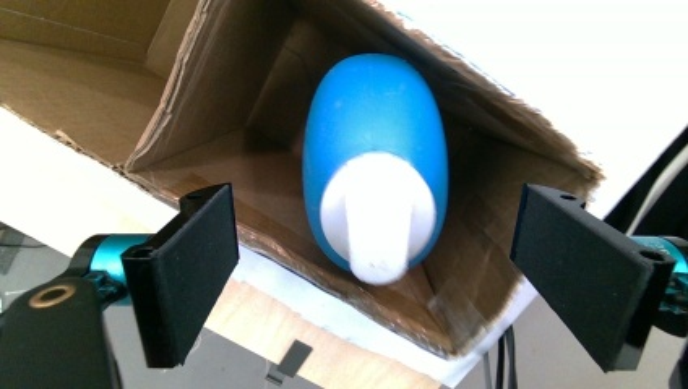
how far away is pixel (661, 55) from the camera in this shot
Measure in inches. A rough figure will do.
10
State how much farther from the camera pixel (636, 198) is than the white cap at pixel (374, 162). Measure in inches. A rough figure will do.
11
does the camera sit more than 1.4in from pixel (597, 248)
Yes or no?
yes
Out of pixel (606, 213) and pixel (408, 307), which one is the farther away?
pixel (606, 213)
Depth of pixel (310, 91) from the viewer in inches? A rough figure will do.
11
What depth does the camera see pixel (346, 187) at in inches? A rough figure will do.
4
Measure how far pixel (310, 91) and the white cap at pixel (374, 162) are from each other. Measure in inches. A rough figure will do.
8
